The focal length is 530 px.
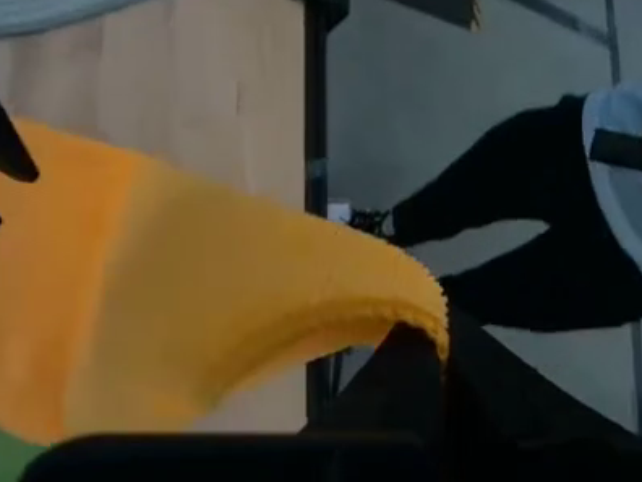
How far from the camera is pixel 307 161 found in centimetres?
44.1

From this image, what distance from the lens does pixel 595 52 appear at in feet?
7.110

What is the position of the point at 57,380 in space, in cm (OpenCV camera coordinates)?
(-14.9, 8.0, 32.0)

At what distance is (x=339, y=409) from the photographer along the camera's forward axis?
0.065 m

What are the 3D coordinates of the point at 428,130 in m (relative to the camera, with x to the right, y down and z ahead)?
(0.347, -0.352, 1.651)

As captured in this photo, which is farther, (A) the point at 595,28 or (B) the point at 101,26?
(A) the point at 595,28

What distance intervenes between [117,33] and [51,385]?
0.236m

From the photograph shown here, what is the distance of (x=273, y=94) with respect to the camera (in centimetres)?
43.5

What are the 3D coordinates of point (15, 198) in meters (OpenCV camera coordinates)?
(-0.170, -0.024, 0.320)

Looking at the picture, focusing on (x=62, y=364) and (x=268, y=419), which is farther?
(x=268, y=419)

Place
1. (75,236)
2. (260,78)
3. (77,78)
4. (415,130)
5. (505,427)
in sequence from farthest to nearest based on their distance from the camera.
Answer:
1. (415,130)
2. (260,78)
3. (77,78)
4. (75,236)
5. (505,427)

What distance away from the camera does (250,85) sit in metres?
0.427

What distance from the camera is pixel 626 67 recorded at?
7.444 feet

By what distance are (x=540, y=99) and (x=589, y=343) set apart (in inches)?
37.62

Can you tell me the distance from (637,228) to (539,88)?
1.464 metres

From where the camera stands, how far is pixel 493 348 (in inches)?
3.21

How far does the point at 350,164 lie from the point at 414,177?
0.225m

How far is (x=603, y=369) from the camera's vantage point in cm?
189.8

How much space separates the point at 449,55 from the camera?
1743 mm

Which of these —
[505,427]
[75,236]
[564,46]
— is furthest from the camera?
[564,46]

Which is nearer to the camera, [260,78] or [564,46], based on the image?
[260,78]

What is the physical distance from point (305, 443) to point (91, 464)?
14 millimetres

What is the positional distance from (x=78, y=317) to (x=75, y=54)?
0.581 ft
